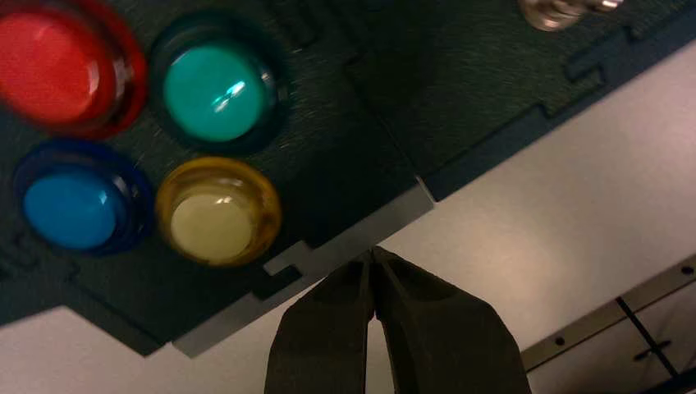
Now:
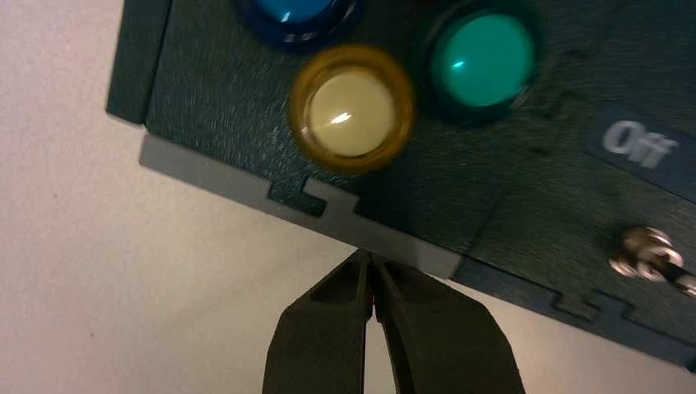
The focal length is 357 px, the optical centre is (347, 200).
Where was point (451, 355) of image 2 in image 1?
on the gripper
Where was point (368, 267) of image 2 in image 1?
on the gripper
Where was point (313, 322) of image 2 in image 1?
on the gripper
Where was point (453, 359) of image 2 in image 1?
on the gripper
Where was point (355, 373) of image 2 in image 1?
on the gripper
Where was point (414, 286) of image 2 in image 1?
on the gripper
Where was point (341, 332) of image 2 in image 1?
on the gripper
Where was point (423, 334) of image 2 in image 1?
on the gripper
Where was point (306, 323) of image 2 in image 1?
on the gripper
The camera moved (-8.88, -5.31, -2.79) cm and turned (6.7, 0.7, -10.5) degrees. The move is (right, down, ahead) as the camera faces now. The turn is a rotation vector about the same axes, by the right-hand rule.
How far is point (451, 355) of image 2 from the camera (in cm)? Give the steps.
Same point in image 1: it moves with the camera, so can't triangulate
Depth: about 7.0 cm
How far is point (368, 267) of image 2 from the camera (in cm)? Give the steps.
Same point in image 1: it moves with the camera, so can't triangulate
Depth: about 11.8 cm
